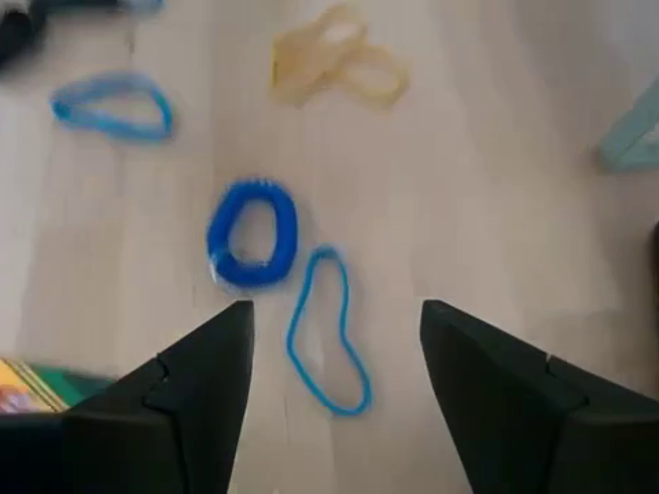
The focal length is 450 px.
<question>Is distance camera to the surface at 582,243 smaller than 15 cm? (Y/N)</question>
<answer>N</answer>
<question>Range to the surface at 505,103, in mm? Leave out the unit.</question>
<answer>254</answer>
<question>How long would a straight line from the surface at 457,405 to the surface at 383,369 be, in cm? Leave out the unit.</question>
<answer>11.0</answer>
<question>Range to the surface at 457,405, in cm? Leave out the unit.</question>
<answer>9.0</answer>
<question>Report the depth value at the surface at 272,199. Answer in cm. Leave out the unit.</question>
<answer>22.3</answer>
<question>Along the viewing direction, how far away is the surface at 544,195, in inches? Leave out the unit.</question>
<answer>9.2</answer>
